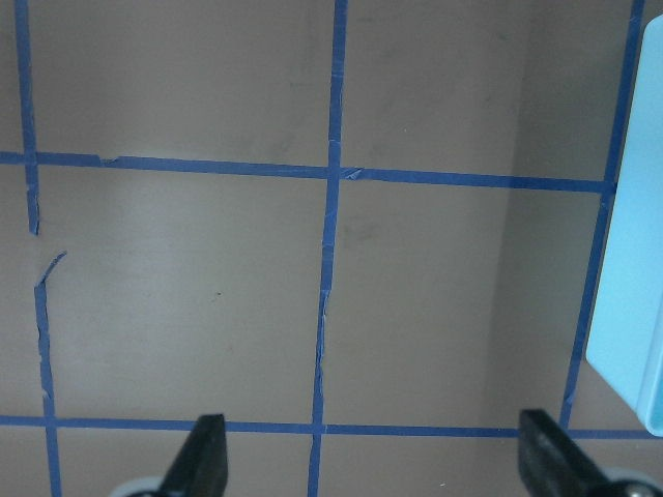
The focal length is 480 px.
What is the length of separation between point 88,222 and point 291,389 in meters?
0.230

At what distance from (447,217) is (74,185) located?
31.3 cm

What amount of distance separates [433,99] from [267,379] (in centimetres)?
28.5

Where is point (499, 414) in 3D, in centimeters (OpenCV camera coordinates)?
(16.0, 16.0, 46.3)

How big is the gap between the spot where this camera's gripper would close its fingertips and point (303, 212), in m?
0.268

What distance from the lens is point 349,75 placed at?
386 millimetres

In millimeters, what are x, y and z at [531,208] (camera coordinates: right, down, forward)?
(172, -35, 418)

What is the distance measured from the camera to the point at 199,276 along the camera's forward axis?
1.373 ft

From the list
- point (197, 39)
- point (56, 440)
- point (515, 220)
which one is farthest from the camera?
point (56, 440)

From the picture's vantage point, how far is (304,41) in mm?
379

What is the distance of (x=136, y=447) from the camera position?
453 millimetres

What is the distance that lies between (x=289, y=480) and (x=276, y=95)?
35.9 cm

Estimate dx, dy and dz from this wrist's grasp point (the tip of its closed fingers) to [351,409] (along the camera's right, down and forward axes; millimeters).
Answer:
(5, 94, 294)

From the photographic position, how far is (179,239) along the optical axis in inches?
16.15

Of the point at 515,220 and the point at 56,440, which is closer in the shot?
the point at 515,220

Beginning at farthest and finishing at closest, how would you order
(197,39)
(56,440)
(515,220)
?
(56,440)
(515,220)
(197,39)

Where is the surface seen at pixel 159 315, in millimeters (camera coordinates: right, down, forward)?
(-154, 59, 425)

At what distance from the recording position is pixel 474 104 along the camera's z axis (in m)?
0.396

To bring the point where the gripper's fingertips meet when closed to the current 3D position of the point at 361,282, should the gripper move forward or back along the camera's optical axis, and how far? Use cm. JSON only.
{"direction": "forward", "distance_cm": 26.6}

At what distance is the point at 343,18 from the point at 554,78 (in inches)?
7.06

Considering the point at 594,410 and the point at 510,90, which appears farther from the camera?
the point at 594,410

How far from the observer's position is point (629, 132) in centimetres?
40.3

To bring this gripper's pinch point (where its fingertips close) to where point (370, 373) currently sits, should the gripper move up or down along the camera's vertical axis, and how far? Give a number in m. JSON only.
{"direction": "down", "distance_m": 0.058}

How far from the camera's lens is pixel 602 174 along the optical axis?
1.359 feet

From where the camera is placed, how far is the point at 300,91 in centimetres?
38.8

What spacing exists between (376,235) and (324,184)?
0.063 meters

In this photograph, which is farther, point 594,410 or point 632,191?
point 594,410
